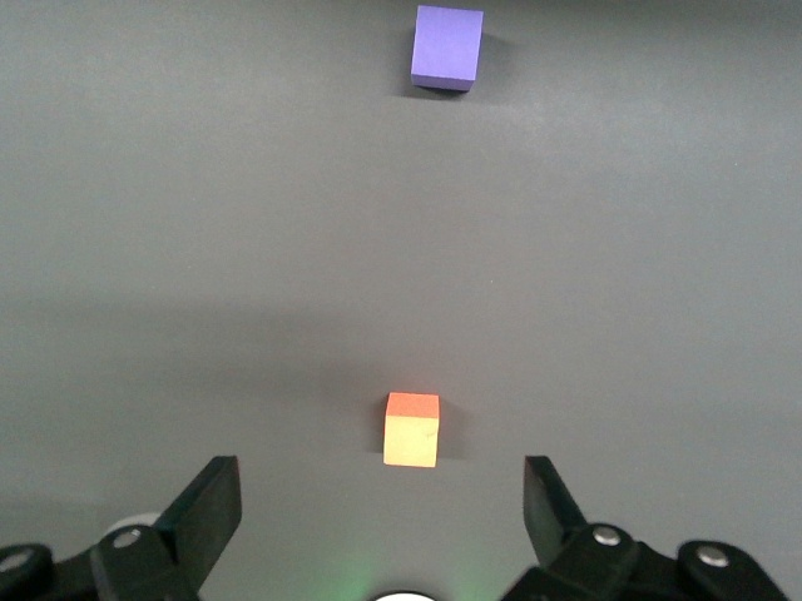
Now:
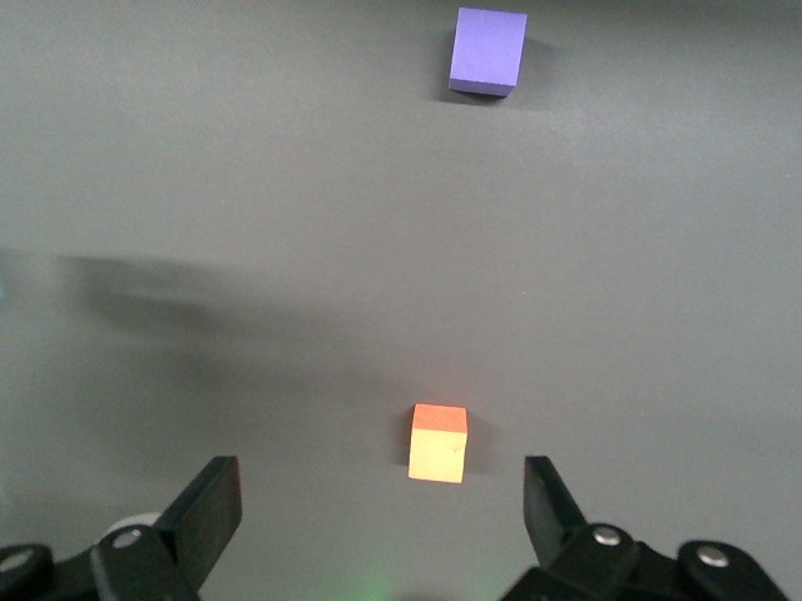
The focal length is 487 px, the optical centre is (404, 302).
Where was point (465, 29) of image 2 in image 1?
[425, 26]
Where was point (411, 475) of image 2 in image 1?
[386, 461]
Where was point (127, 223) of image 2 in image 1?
[99, 222]
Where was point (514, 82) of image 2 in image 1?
[473, 76]
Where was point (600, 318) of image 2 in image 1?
[565, 304]
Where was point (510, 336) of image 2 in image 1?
[479, 323]
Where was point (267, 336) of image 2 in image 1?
[242, 330]
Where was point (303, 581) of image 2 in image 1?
[285, 571]
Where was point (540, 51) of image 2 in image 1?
[499, 47]
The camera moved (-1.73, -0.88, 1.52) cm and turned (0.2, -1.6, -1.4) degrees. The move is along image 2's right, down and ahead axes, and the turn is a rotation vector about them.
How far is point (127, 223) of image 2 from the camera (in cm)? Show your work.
Match in image 1: (99, 222)
Lens distortion: small
Corrected for the turn = (99, 222) rotated by (-0.2, 1.6, 1.4) degrees = (120, 218)
Parallax in x = 120 − 127 = -7 px, too small to triangulate
Depth ≈ 55.8 cm
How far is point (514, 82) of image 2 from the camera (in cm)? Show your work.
Match in image 1: (473, 76)
Lens distortion: small
Corrected for the turn = (473, 76) rotated by (-0.2, 1.6, 1.4) degrees = (492, 79)
Parallax in x = 492 − 514 = -22 px
Pixels from centre = 492 − 404 = 88 px
Depth = (focal length × move right − pixels from centre × move ahead) / parallax = (487 × (-1.73) − 88 × 1.52) / (-22) = (-842.51 − 133.76) / (-22) = -976.27 / (-22) = 44.4 cm
